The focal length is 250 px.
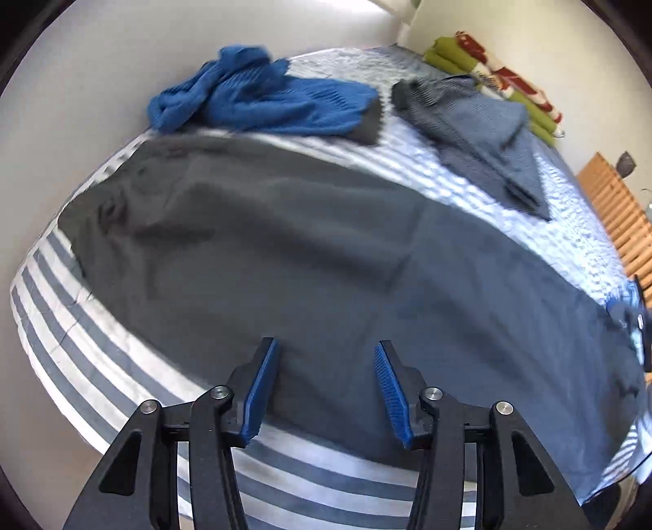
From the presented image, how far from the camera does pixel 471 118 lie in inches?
12.42

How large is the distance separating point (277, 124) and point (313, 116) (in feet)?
0.160

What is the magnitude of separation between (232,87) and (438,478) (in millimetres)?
390

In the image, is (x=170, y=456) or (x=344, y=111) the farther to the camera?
(x=344, y=111)

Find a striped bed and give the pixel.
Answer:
[73,347]

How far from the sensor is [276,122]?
274 mm

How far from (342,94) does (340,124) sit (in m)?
0.071

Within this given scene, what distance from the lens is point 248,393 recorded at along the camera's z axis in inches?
3.12

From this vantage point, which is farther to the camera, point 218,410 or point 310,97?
point 310,97

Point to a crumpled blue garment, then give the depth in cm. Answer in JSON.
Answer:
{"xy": [261, 98], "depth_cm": 27.5}

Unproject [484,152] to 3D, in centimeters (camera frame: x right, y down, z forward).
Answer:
(25.1, -20.0, 31.2)

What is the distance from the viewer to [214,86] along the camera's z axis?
23.1cm

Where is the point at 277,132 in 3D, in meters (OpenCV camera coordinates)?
(-0.065, -0.181, 0.275)

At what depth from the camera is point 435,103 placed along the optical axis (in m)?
0.319

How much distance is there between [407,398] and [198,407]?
0.072m

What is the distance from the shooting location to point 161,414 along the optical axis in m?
0.063

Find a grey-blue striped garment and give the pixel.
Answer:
(485, 135)

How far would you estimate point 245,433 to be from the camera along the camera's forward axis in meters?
0.063

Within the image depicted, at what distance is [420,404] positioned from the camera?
0.248 ft

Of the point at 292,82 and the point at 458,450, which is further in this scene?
the point at 292,82
